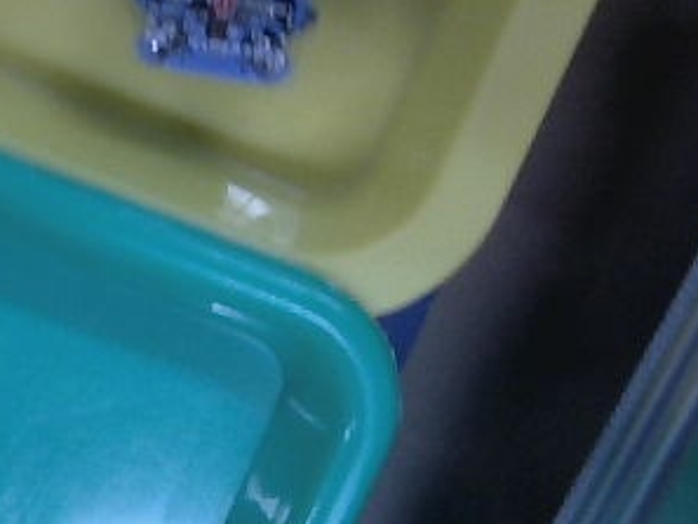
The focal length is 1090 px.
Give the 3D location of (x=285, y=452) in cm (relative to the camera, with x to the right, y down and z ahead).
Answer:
(-1.4, 4.1, 23.3)

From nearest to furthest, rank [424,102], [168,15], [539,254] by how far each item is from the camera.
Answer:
[168,15] → [424,102] → [539,254]

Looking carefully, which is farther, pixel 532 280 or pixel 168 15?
pixel 532 280

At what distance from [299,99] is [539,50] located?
52 mm

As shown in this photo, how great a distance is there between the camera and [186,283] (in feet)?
0.71

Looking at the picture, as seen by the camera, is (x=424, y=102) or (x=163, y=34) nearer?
(x=163, y=34)

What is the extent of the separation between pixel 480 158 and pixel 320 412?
0.06m

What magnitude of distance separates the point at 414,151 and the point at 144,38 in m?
0.06

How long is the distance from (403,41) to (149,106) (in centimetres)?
5.6

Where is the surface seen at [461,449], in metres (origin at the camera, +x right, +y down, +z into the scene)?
(0.026, 0.043, 0.254)

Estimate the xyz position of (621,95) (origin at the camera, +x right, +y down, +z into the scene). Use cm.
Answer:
(5.9, -3.6, 24.7)

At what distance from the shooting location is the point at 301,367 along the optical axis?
0.741 ft

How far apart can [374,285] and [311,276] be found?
13 mm

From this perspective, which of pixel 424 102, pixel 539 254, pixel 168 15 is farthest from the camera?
pixel 539 254

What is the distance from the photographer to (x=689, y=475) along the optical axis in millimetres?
189

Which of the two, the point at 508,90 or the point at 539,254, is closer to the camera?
the point at 508,90

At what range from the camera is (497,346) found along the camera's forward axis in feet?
0.83

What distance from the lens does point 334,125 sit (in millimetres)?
240

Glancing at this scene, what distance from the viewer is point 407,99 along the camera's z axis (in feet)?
0.77

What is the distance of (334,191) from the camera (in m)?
0.24

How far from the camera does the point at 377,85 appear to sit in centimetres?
23.9

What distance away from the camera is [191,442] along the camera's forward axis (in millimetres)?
242
